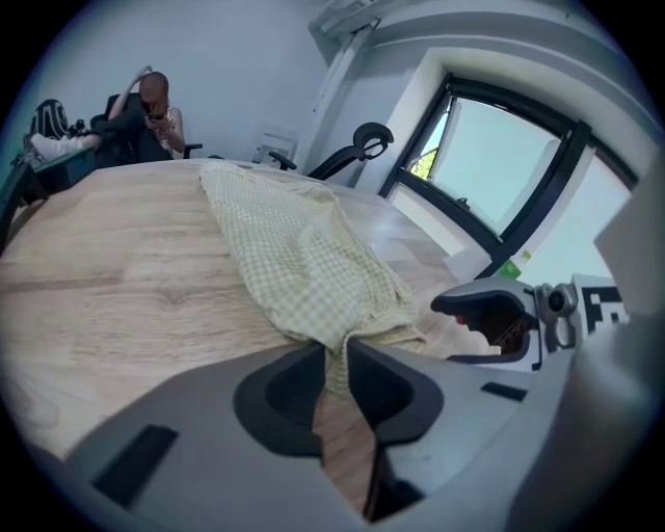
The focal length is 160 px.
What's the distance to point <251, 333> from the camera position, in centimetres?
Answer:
10.8 cm
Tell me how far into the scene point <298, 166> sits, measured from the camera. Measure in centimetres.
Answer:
137.4 cm
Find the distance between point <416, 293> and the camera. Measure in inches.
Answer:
9.4 in
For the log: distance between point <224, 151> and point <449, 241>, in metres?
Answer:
2.070 m
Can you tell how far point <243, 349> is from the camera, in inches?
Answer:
3.8 in
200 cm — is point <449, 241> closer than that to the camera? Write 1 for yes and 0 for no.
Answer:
1
